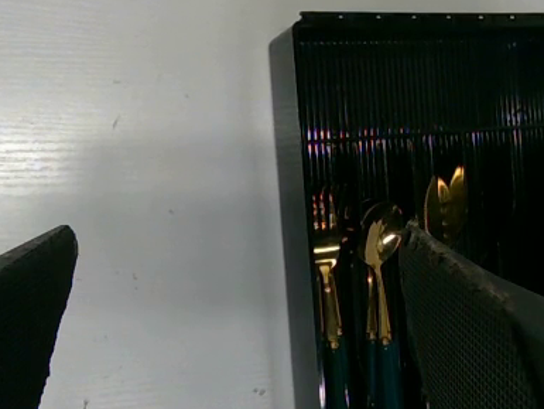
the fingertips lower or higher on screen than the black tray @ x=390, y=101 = lower
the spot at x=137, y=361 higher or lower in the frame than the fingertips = lower
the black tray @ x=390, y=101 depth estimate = 0.41 metres
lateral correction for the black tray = right
